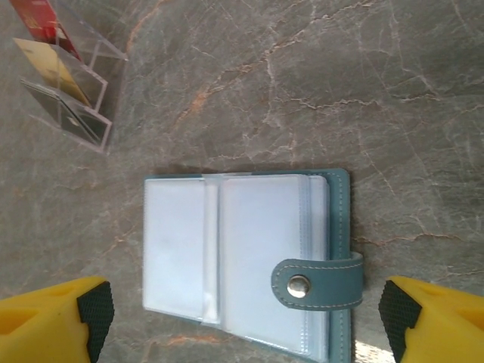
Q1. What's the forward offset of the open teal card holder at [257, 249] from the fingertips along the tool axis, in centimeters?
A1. 6.8

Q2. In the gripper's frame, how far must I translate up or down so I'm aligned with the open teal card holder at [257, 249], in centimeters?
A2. down by 3.9

